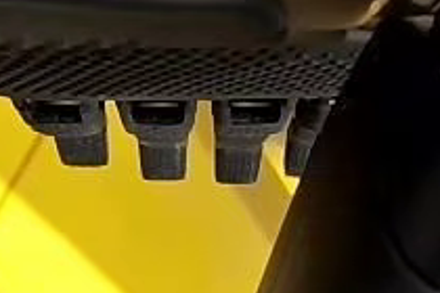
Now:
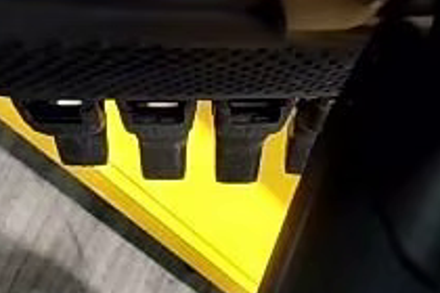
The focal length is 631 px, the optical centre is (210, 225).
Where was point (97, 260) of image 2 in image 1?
out of view
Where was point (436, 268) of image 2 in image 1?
on the gripper
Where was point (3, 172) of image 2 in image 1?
out of view
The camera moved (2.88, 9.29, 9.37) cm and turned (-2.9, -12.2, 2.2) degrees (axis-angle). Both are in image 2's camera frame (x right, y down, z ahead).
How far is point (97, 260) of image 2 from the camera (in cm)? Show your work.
Match in image 1: out of view, so can't triangulate
Estimated depth ≈ 70.5 cm
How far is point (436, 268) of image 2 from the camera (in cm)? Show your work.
Match in image 1: it moves with the camera, so can't triangulate
Estimated depth ≈ 5.6 cm
